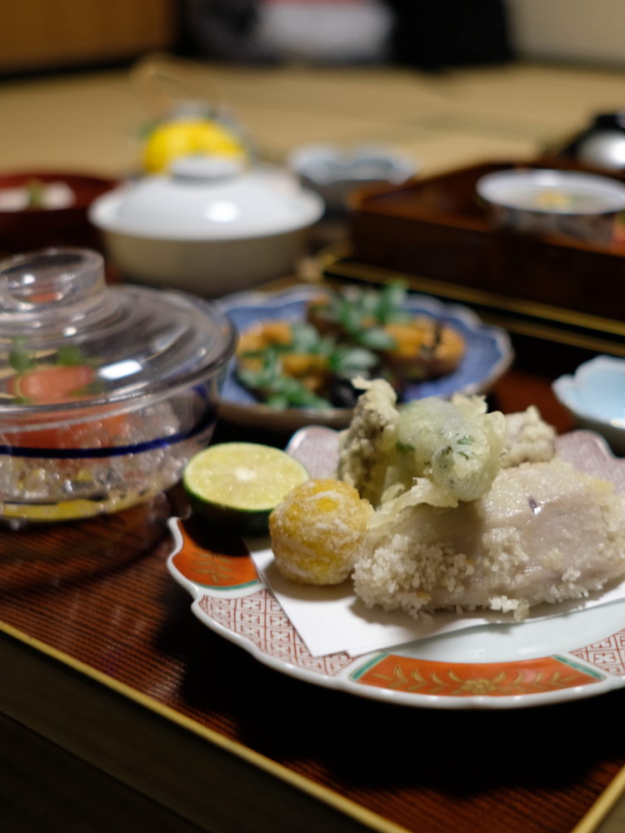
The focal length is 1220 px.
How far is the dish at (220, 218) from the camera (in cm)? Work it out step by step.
Opposite edges: (93, 203), (304, 248)
True size ~ 14.0 cm
Size in the image = sqrt((304 - 93)**2 + (248 - 203)**2) = 216 px
Depth = focal length * true size / size in the image = 1220 * 14.0 / 216 = 79.1 cm
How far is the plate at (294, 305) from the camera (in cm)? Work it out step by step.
Opposite edges: (231, 363), (512, 357)
True size ~ 14.6 cm
Size in the image = sqrt((512 - 231)**2 + (363 - 357)**2) = 281 px
Depth = focal length * true size / size in the image = 1220 * 14.6 / 281 = 63.4 cm
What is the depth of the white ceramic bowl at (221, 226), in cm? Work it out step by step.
Opposite edges: (91, 207), (303, 252)
True size ~ 14.1 cm
Size in the image = sqrt((303 - 91)**2 + (252 - 207)**2) = 217 px
Depth = focal length * true size / size in the image = 1220 * 14.1 / 217 = 79.3 cm
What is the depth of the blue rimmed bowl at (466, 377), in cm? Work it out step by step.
Opposite edges: (221, 383), (513, 353)
True size ~ 15.3 cm
Size in the image = sqrt((513 - 221)**2 + (383 - 353)**2) = 294 px
Depth = focal length * true size / size in the image = 1220 * 15.3 / 294 = 63.5 cm
